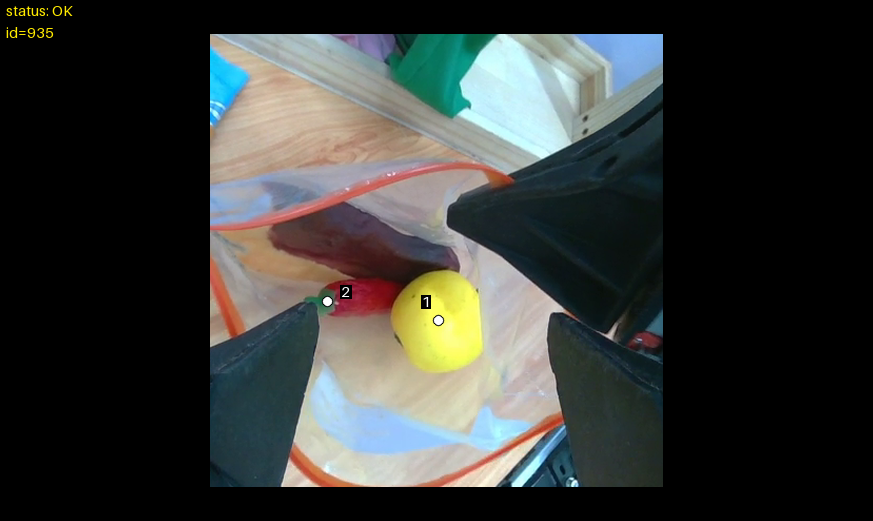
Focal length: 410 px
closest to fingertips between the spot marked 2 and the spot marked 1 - The spot marked 1
